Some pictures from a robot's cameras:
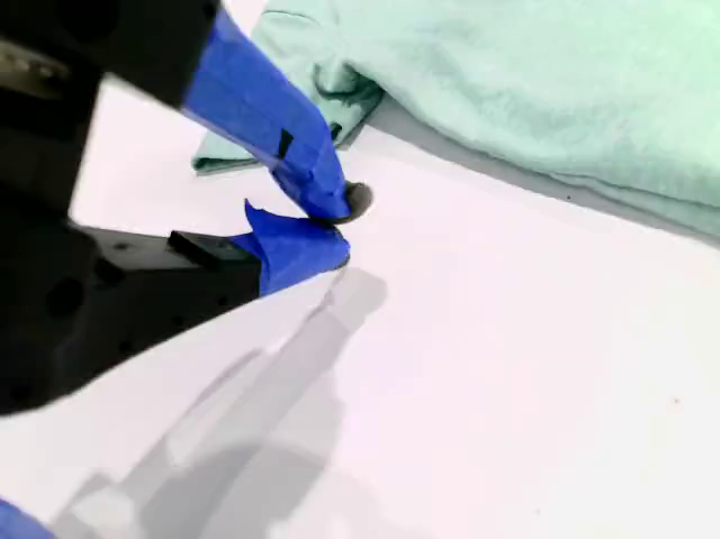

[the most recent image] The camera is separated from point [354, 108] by 196 mm.
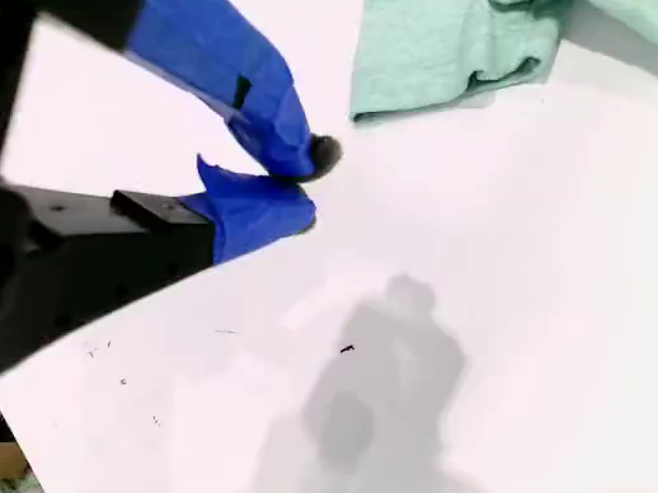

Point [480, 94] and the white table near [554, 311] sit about 75 mm from each other.
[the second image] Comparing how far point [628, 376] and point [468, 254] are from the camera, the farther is point [468, 254].
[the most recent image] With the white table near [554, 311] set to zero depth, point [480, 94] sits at 23 mm.
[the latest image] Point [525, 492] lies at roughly 141 mm from the camera.
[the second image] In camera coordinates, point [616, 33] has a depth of 150 mm.
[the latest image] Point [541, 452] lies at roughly 140 mm from the camera.
